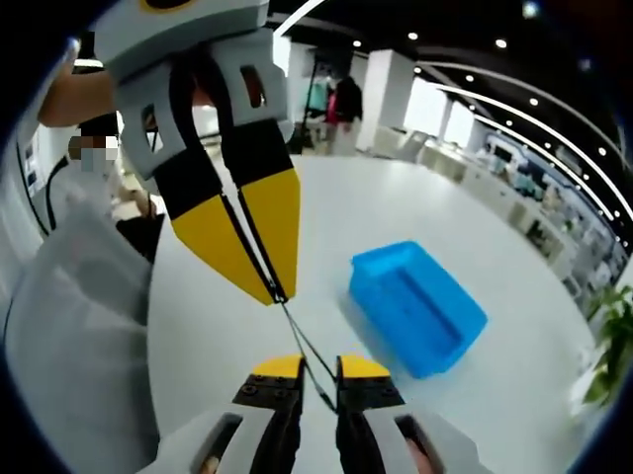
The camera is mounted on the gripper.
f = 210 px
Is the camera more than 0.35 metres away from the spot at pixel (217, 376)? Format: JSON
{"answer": false}
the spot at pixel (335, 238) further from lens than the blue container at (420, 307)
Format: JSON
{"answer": true}
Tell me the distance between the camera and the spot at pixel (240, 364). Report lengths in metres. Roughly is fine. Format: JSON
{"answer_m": 0.18}
